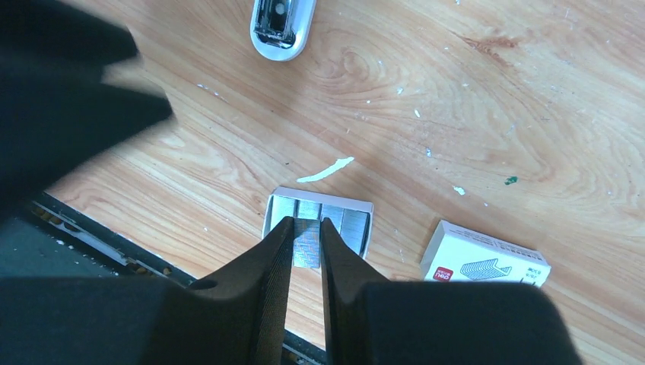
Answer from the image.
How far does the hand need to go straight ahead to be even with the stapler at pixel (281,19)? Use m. 0.073
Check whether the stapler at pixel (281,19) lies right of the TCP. No.
